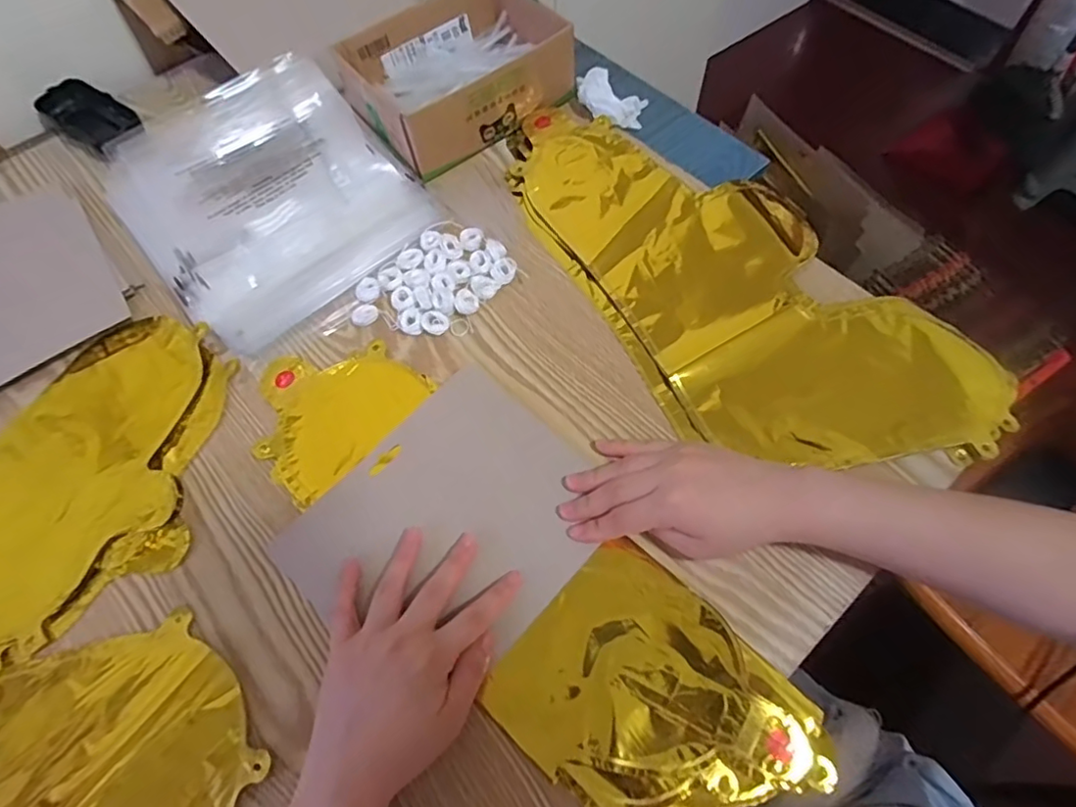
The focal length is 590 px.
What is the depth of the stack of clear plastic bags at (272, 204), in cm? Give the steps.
Endpoints: (155, 268), (360, 122)
Physical size ≈ 22.4 cm
Size in pixels = √((360 − 155)² + (268 − 122)²) = 252 px
Distance from the camera = focal length × physical size ÷ size in pixels = 590 × 22.4 ÷ 252 = 52.4 cm
